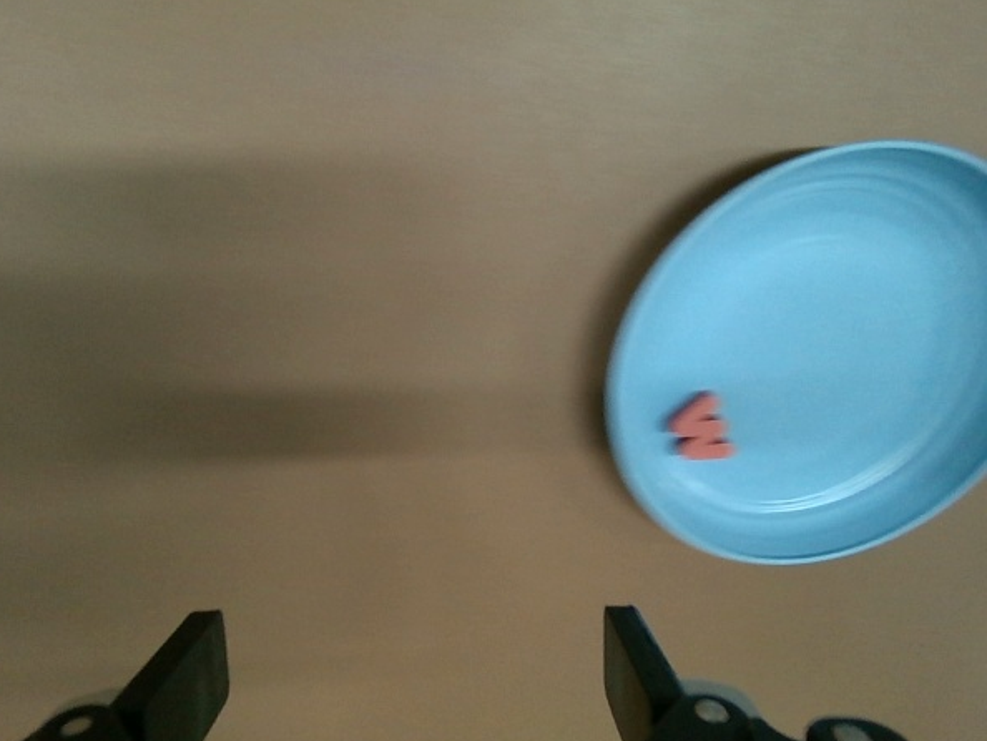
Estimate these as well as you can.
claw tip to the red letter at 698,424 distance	18.9 cm
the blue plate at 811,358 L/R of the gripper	right
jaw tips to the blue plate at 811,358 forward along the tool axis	13.9 cm
